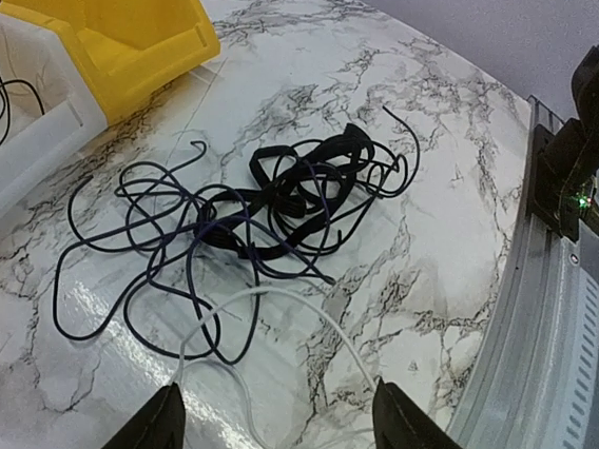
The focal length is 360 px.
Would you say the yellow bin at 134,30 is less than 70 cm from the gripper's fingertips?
Yes
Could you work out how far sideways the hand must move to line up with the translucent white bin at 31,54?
Left 15.1 cm
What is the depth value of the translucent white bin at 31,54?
16.6 cm
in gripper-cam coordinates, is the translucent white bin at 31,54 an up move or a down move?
Up
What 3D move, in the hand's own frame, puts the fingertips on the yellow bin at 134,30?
Left 13.0 cm, up 12.8 cm and forward 25.8 cm
